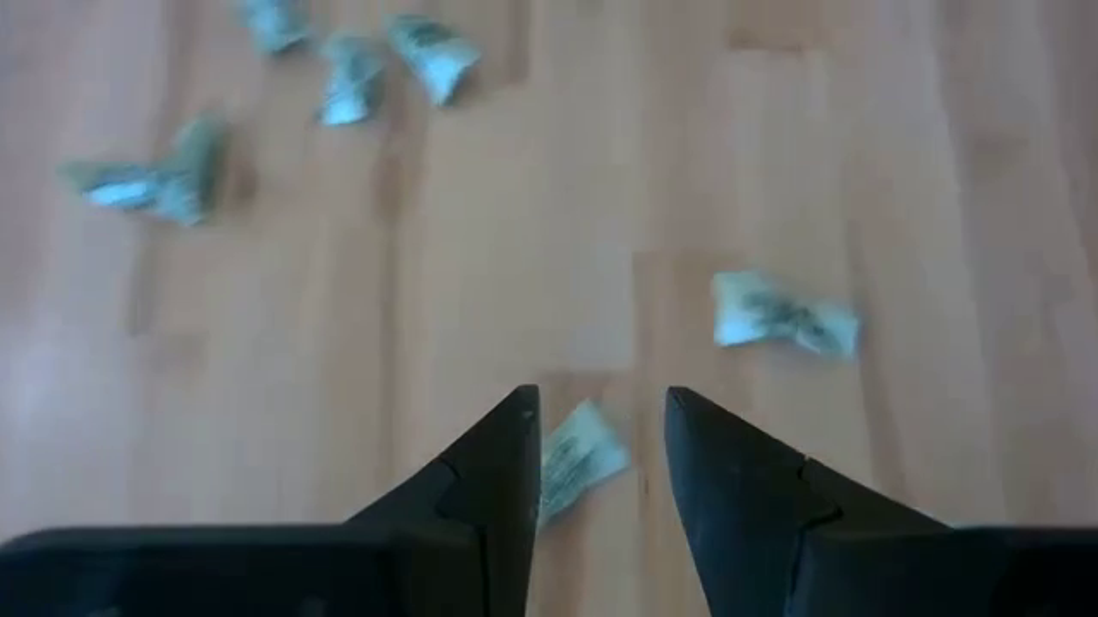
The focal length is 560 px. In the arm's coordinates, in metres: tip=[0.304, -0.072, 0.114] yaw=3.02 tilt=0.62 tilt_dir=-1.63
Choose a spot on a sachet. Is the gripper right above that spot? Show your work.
Sachet: at (580, 461)
Going straight down, the gripper lands at: (593, 438)
Error right in the picture ≈ -0.005 m
Error up in the picture ≈ -0.010 m
Picture right, in the arm's axes = (cos(yaw), sin(yaw)) = (cos(3.02), sin(3.02)) = (-0.993, 0.121)
Picture up, in the arm's axes = (-sin(yaw), cos(yaw)) = (-0.121, -0.993)
Move = error right · picture right + error up · picture up = -0.005 · (-0.993, 0.121) + (-0.010) · (-0.121, -0.993) = (0.006, 0.009) m
Goal = tip + move = (0.304, -0.072) + (0.006, 0.009) = (0.310, -0.063) m
Distance to move = √(0.006² + 0.009²) = 0.011 m
Lined up (within 0.02 m)? 0.011 < 0.02, so yes
